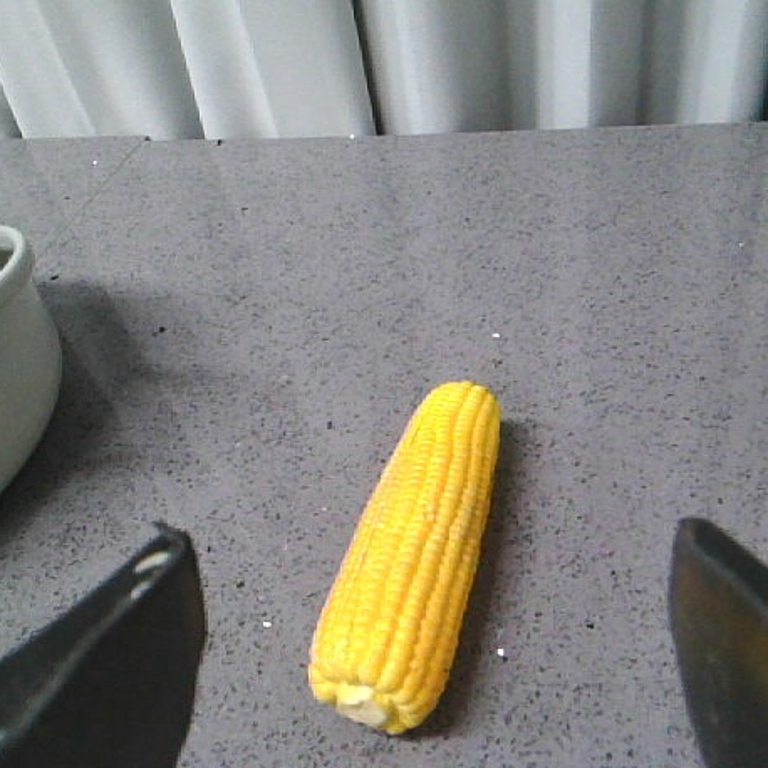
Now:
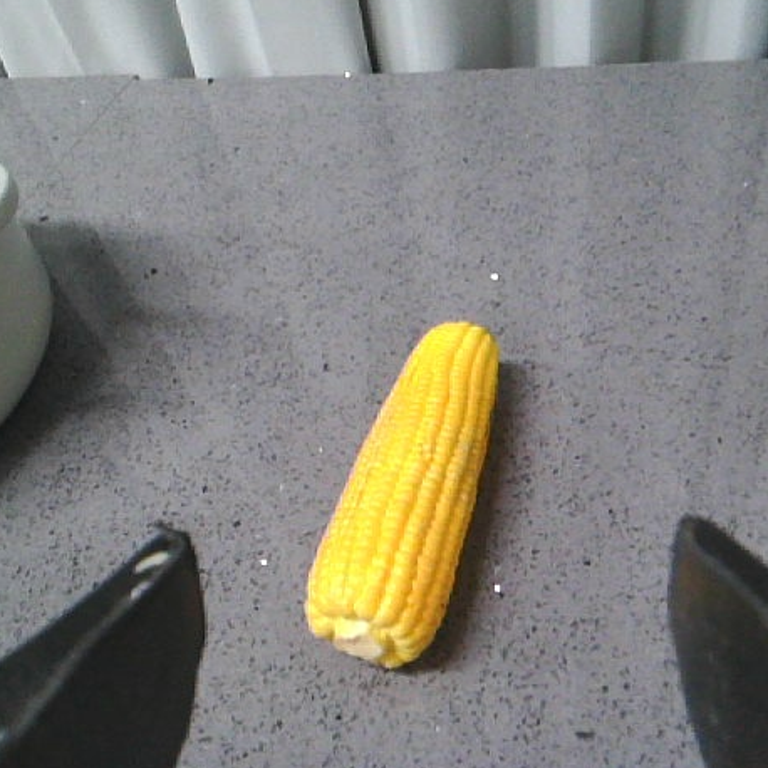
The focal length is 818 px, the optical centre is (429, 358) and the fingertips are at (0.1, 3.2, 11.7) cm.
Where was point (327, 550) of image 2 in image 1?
[331, 613]
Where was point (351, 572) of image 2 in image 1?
[354, 636]
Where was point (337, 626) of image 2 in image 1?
[340, 691]
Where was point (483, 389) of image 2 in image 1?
[485, 449]
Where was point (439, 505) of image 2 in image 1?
[442, 567]
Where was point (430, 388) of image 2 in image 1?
[432, 448]
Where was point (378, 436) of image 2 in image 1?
[381, 497]
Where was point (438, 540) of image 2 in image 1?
[441, 604]
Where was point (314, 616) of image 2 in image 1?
[317, 680]
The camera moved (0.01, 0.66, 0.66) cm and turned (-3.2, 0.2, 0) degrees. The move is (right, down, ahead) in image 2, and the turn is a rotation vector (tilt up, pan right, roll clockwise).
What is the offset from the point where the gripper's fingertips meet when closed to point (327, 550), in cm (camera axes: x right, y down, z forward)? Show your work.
In image 1: (331, 613)
Lens distortion: small
Without the rotation = (331, 613) rotated by (3.2, -0.2, 0) degrees = (330, 564)
Parallax in y = 564 - 550 = 14 px
Pixels from centre = 564 - 358 = 206 px
Depth = (focal length · move down - pixels from centre · move ahead) / parallax = (818 · 0.66 - 206 · 0.66) / 14 = (539.88 - 135.96) / 14 = 403.92 / 14 = 28.9 cm
Right of the camera = (x - centre x) · depth / focal length = (327 - 429) · 28.9 / 818 = -3.6 cm
Down from the camera = (y - centre y) · depth / focal length = (550 - 358) · 28.9 / 818 = 6.8 cm
From the fingertips = (right, down, depth) - fingertips = (-3.6, 6.8, 28.9) - (0.1, 3.2, 11.7) = (-3.7, 3.6, 17.2) cm
Between the fingers? no
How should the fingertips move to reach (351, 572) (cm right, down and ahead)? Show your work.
In image 1: (354, 636)
Lens distortion: small
Without the rotation = (354, 636) rotated by (3.2, -0.2, 0) degrees = (352, 586)
Parallax in y = 586 - 572 = 14 px
Pixels from centre = 586 - 358 = 228 px
Depth = (focal length · move down - pixels from centre · move ahead) / parallax = (818 · 0.66 - 228 · 0.66) / 14 = (539.88 - 150.48) / 14 = 389.4 / 14 = 27.8 cm
Right of the camera = (x - centre x) · depth / focal length = (351 - 429) · 27.8 / 818 = -2.7 cm
Down from the camera = (y - centre y) · depth / focal length = (572 - 358) · 27.8 / 818 = 7.3 cm
From the fingertips = (right, down, depth) - fingertips = (-2.7, 7.3, 27.8) - (0.1, 3.2, 11.7) = (-2.8, 4.1, 16.1) cm
Between the fingers? no
